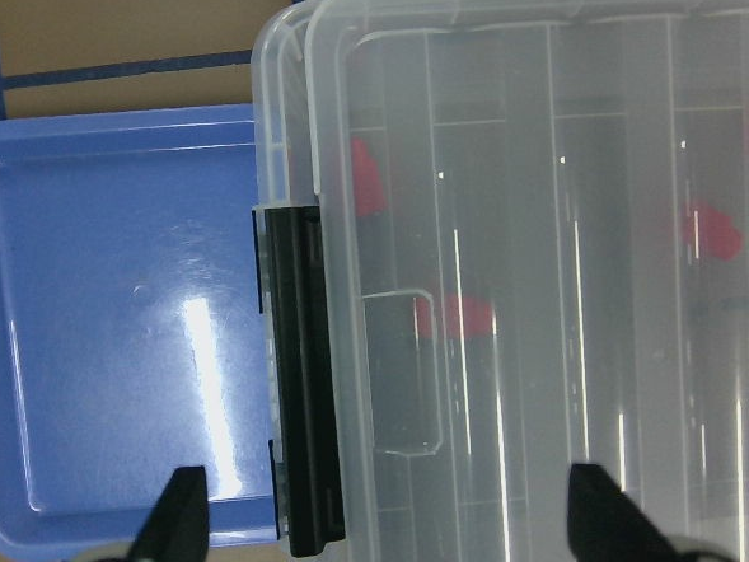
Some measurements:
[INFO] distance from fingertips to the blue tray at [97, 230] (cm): 37
